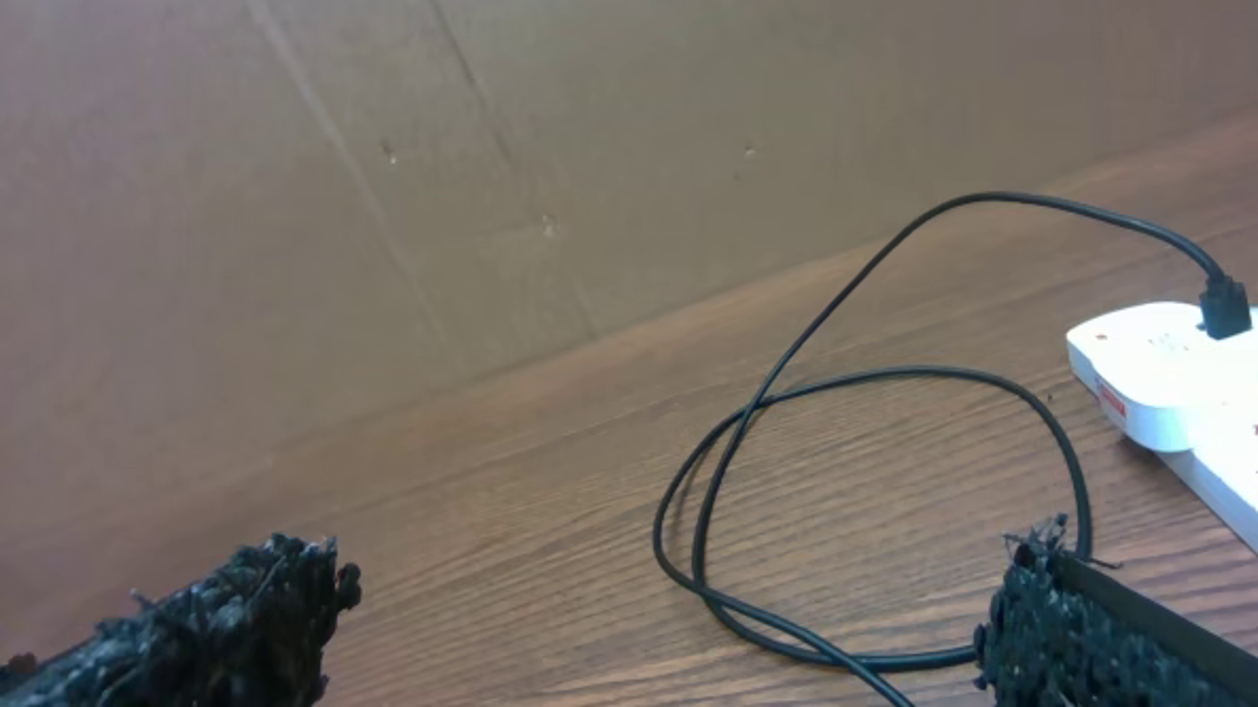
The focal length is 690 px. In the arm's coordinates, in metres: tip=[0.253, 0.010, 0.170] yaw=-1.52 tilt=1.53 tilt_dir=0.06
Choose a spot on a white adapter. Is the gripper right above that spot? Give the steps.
White adapter: pixel (1222, 402)
Spot straight below the gripper: below the image
Offset right in the image: about 0.166 m
Offset up in the image: about 0.147 m
Image right, in the arm's axes = (cos(yaw), sin(yaw)) = (cos(-1.52), sin(-1.52)) = (0.051, -0.999)
Image up, in the arm's axes = (-sin(yaw), cos(yaw)) = (0.999, 0.051)
Move = offset right * image right + offset up * image up = 0.166 * (0.051, -0.999) + 0.147 * (0.999, 0.051) = (0.155, -0.158) m
Goal = tip + move = (0.253, 0.010) + (0.155, -0.158) = (0.408, -0.148) m
Length of the move = sqrt(0.155^2 + (-0.158)^2) = 0.221 m
Lined up (within 0.02 m)? 0.221 >= 0.02, so no
